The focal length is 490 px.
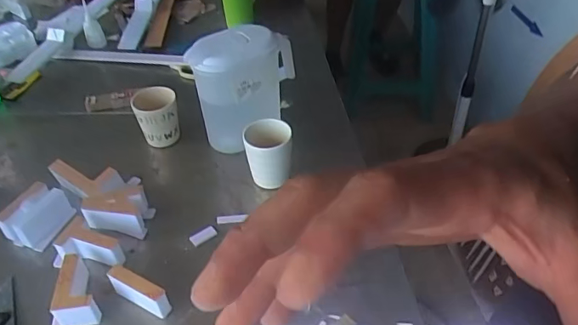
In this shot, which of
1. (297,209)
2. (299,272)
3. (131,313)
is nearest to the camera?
(299,272)

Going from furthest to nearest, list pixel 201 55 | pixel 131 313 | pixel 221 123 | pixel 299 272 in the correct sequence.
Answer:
pixel 221 123, pixel 201 55, pixel 131 313, pixel 299 272

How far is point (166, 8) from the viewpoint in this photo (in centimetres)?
131.6

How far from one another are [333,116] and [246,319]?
1.015m

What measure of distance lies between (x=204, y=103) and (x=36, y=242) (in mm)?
324

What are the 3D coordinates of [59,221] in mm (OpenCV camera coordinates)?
(-350, 90, 745)

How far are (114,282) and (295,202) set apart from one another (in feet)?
1.737

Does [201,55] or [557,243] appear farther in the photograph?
[201,55]

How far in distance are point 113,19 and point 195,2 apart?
234 millimetres

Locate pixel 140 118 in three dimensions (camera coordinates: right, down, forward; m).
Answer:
(-0.253, -0.075, 0.836)

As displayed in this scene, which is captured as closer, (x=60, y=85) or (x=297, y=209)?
(x=297, y=209)

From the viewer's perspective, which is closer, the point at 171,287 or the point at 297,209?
the point at 297,209

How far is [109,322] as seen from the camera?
629 millimetres

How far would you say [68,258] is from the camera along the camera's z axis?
0.639m

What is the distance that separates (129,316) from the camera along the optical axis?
2.072 ft

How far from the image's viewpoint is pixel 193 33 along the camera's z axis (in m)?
1.222

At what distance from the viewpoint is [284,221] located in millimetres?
160

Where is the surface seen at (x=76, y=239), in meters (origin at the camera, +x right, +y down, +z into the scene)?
(-0.291, 0.105, 0.669)

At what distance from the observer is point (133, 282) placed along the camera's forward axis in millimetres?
605

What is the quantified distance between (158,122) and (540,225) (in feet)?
2.430

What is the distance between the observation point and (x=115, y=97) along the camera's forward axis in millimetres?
989

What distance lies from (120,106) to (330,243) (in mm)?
934

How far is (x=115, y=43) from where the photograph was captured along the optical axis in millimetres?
1238
